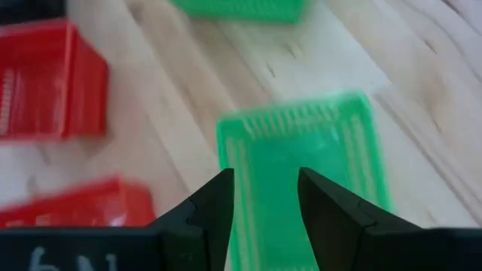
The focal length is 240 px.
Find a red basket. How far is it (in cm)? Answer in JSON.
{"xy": [54, 71], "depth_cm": 28.0}
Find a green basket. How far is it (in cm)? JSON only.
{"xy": [315, 135], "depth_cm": 21.4}
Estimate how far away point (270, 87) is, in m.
0.237
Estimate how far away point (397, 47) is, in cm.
21.8
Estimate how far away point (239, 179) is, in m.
0.220
